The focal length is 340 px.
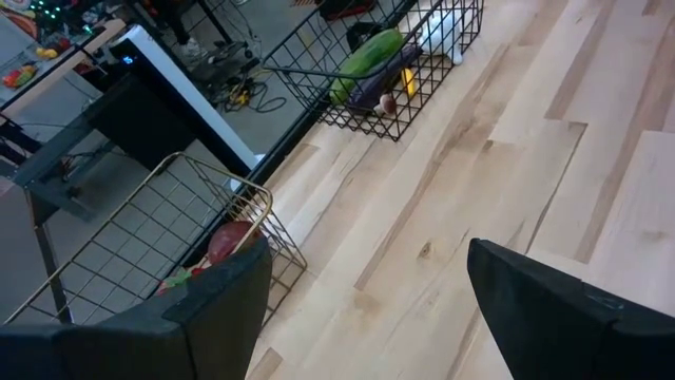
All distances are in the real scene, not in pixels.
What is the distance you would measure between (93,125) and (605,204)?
2.514m

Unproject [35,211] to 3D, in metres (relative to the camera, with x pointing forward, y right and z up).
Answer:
(3.024, -2.729, -0.165)

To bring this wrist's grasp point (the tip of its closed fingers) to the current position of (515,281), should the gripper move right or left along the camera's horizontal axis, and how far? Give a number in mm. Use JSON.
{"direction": "right", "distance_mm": 32}

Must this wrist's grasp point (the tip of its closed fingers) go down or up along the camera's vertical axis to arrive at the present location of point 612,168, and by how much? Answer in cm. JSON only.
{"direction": "up", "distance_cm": 4.2}

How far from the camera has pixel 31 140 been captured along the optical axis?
2.265 metres

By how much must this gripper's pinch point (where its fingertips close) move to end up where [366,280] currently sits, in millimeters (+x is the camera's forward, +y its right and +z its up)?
(241, 17, -70)

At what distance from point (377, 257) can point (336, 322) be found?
0.254 ft

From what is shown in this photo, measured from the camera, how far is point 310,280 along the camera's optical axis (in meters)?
0.379

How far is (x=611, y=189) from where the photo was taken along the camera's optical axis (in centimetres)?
30.2

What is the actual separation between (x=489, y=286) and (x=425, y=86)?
449mm

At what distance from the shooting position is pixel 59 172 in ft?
8.202

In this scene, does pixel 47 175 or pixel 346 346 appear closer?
pixel 346 346

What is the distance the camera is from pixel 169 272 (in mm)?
458

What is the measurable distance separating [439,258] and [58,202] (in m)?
2.987

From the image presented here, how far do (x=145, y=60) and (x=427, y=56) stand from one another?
4.473 ft

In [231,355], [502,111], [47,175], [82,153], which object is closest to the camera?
[231,355]

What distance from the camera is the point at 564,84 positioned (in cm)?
39.3

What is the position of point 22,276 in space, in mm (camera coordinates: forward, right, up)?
(2444, -2294, -597)

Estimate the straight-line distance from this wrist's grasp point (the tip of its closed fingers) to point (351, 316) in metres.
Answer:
0.245

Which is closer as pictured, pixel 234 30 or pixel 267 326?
pixel 267 326

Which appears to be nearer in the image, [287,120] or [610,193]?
[610,193]

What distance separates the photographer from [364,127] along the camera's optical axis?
49.8cm

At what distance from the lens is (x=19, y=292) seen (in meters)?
2.331

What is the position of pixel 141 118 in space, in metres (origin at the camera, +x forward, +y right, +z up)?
(2.214, -1.296, 0.485)

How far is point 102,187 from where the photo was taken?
281.6cm

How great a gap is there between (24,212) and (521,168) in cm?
420.3

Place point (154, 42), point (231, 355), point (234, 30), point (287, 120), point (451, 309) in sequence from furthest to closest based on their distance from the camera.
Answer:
point (234, 30)
point (287, 120)
point (154, 42)
point (451, 309)
point (231, 355)
